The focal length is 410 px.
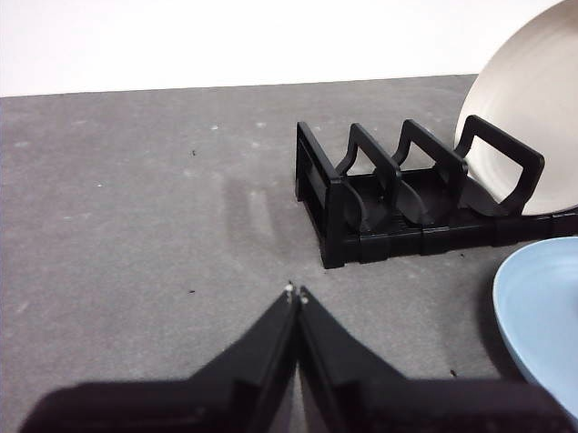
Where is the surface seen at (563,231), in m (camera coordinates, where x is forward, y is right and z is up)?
(0.355, 0.238, -0.013)

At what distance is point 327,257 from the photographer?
0.321 metres

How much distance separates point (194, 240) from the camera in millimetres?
354

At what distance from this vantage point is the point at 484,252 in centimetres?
34.5

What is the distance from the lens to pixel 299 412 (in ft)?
0.745

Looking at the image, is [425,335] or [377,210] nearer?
[425,335]

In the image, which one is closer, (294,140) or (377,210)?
(377,210)

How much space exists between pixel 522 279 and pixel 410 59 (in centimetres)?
61.7

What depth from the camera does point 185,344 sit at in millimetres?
263

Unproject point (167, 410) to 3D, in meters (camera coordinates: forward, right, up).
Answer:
(0.052, -0.015, -0.024)

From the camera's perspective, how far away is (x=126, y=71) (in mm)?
707

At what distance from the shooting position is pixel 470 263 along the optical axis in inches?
13.11

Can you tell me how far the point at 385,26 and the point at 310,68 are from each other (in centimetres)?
15.4

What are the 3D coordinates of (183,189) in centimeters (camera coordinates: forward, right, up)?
(42.9, -10.9, 2.8)

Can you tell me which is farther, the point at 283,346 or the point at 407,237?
the point at 407,237

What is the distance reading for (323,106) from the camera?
656mm

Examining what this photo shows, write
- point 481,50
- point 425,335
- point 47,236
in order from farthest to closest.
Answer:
point 481,50 → point 47,236 → point 425,335

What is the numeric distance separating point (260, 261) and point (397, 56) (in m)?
0.617

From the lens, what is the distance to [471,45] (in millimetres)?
808

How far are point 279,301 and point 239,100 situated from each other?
60.4cm

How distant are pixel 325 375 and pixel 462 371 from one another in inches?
8.01

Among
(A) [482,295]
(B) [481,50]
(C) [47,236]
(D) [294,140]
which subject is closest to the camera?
(A) [482,295]
